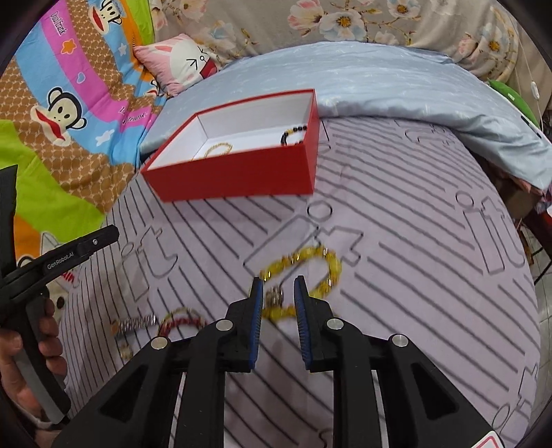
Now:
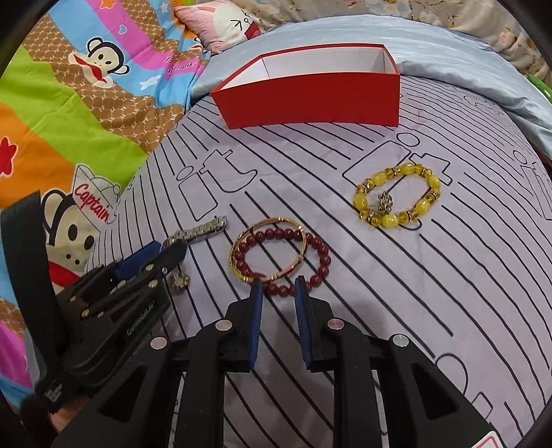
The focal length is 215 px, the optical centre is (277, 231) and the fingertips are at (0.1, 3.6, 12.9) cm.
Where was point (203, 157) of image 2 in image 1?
[141, 233]
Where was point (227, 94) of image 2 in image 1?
[154, 174]
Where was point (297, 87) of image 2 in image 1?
[213, 168]
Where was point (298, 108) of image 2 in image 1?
[217, 187]
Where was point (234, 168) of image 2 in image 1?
[162, 251]
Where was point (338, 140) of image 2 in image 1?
[247, 221]
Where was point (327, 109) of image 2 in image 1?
[240, 185]
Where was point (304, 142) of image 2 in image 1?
[218, 225]
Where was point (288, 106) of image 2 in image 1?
[207, 185]
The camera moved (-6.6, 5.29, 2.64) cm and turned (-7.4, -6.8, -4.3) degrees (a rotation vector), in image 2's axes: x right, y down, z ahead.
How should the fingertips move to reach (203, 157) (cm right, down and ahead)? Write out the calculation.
In image 1: (141, 233)
Lens distortion: too large to triangulate
Depth ≈ 26.1 cm
Right of the camera ≈ -9.8 cm
Down from the camera ≈ -9.9 cm
From the fingertips = (right, down, depth) - fingertips = (-9.8, -9.9, 26.1) - (0.1, 3.6, 12.9) = (-9.9, -13.5, 13.2) cm
Would the fingertips close on that exact spot? no
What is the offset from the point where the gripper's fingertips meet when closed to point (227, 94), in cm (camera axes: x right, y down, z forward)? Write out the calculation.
In image 1: (154, 174)
Lens distortion: too large to triangulate
Depth ≈ 22.3 cm
Right of the camera ≈ -6.2 cm
Down from the camera ≈ -17.2 cm
From the fingertips = (right, down, depth) - fingertips = (-6.2, -17.2, 22.3) - (0.1, 3.6, 12.9) = (-6.3, -20.8, 9.4) cm
Would the fingertips close on that exact spot? no
